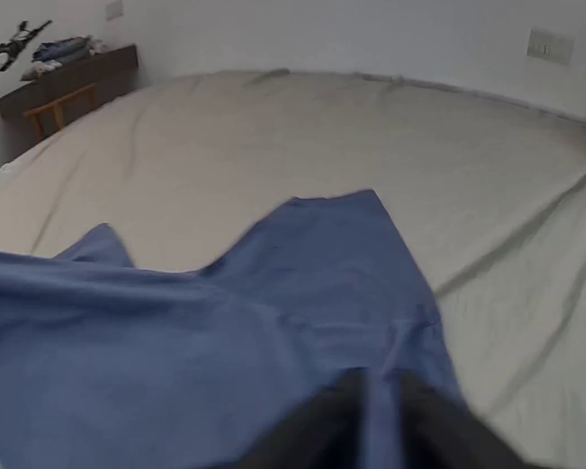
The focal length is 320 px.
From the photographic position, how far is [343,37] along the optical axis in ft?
3.620

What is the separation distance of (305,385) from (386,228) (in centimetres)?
21.3

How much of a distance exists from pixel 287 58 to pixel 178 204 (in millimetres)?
1053

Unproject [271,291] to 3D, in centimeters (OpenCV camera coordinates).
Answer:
(-2.2, 5.5, 31.0)

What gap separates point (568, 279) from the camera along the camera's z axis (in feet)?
0.846

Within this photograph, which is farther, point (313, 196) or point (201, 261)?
point (313, 196)

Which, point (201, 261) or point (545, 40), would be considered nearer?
point (201, 261)

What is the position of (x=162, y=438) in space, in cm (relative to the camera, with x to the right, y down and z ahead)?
(-10.9, 14.8, 20.1)

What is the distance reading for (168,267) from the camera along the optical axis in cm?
35.9

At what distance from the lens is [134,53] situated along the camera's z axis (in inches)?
60.34

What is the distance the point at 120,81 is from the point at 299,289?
1923 mm

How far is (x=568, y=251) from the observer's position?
292 mm

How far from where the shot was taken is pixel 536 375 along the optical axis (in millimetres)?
190

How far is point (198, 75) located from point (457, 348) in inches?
63.38

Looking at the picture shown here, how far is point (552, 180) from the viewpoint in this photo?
1.422 ft

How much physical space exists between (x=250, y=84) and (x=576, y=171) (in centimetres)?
106.6

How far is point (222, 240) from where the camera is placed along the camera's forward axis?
387 millimetres

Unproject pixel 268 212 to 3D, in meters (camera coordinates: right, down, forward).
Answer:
(-0.032, -0.028, 0.424)

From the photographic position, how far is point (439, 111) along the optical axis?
760mm

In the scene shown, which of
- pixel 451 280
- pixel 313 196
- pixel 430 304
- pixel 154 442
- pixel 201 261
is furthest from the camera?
pixel 313 196

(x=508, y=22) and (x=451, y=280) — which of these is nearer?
(x=451, y=280)

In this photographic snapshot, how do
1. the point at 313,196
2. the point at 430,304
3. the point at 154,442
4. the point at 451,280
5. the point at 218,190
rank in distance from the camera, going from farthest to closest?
1. the point at 218,190
2. the point at 313,196
3. the point at 451,280
4. the point at 430,304
5. the point at 154,442

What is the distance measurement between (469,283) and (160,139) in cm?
71.7
